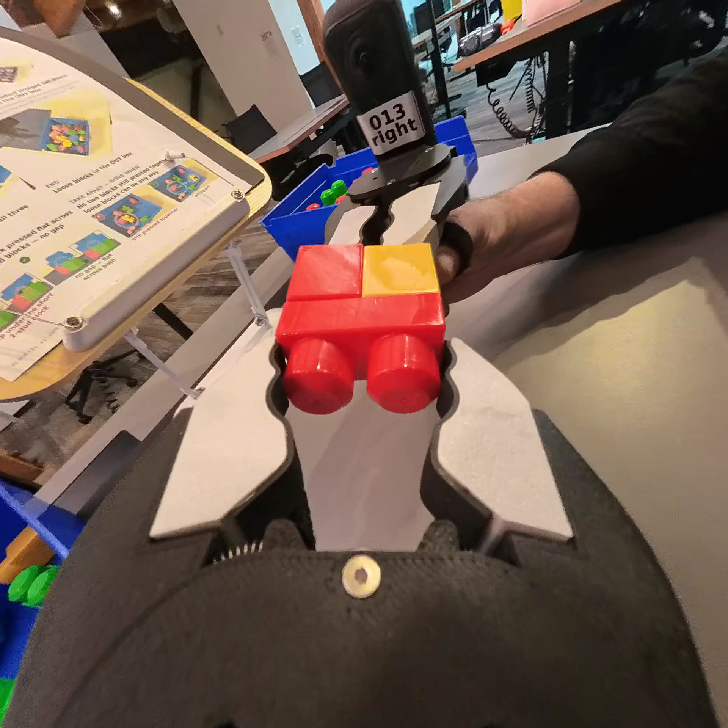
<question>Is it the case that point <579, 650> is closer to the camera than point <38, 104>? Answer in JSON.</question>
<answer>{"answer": true}</answer>
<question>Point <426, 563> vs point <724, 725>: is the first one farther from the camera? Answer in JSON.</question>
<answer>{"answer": false}</answer>
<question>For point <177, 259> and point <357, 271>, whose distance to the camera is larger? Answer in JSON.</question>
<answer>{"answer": "point <177, 259>"}</answer>
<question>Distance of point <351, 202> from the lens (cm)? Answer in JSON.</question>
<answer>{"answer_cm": 21.5}</answer>
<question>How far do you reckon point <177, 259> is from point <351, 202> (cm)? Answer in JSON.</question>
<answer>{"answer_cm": 17.4}</answer>
